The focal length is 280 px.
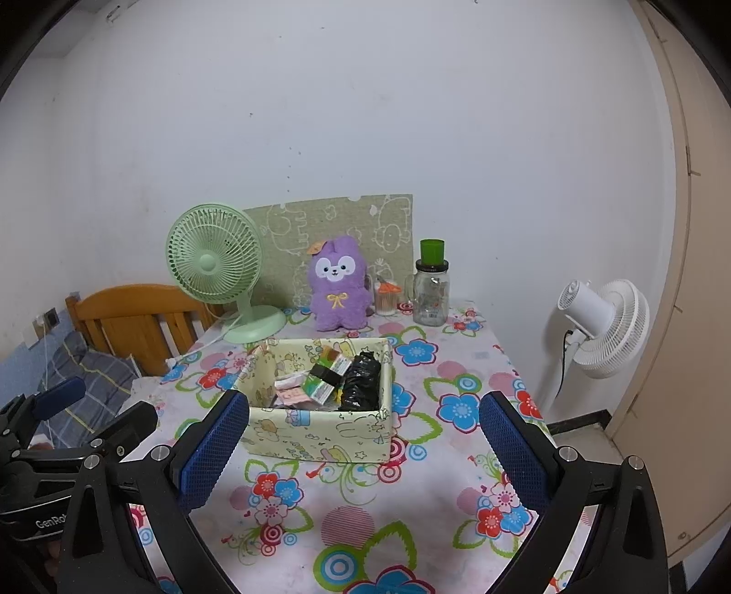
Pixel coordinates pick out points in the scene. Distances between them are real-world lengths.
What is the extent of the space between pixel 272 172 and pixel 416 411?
0.62m

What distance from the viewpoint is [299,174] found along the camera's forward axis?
0.62m

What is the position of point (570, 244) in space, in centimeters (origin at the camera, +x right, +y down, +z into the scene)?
(61.1, -20.2, 64.7)

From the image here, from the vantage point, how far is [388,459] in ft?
1.02

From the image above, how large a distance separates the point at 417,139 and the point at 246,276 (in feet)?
1.64

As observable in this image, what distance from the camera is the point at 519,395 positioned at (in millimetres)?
397

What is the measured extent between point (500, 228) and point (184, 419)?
32.47 inches

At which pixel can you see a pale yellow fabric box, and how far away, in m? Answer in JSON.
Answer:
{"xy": [319, 433], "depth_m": 0.291}

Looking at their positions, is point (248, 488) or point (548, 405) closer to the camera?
point (248, 488)

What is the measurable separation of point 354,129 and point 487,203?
376 millimetres

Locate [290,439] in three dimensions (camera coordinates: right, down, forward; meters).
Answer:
(-0.085, 0.148, 0.299)

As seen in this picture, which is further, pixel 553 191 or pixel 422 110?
pixel 553 191

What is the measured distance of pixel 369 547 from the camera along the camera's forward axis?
8.56 inches

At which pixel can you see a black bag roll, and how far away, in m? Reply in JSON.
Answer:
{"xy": [361, 381], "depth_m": 0.352}

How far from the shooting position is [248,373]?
0.36 meters

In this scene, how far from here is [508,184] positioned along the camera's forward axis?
599 mm

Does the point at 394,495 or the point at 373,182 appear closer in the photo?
the point at 394,495

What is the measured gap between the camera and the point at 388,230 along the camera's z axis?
67.6 cm

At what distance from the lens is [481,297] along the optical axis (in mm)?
738
